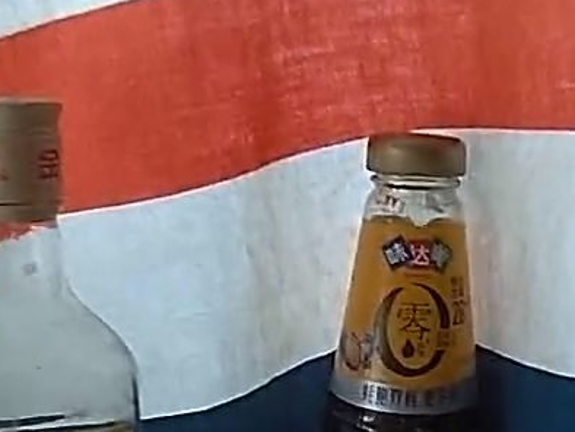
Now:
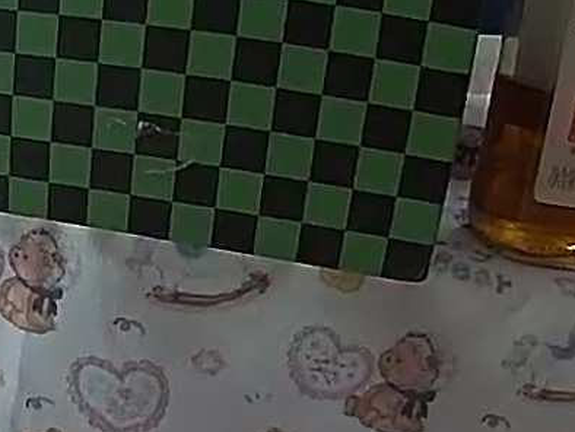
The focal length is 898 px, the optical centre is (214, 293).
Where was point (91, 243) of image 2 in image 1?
out of view
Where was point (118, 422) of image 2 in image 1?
out of view
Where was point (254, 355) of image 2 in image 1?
out of view
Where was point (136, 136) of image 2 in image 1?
out of view
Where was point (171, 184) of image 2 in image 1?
out of view
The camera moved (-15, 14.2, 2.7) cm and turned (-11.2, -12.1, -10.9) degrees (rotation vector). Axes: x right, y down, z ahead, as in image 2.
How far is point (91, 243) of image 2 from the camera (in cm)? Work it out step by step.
Same point in image 1: out of view, so can't triangulate
Depth by eye ≈ 30.1 cm
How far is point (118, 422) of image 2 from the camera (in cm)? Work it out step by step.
Same point in image 1: out of view, so can't triangulate
Depth by eye ≈ 32.0 cm
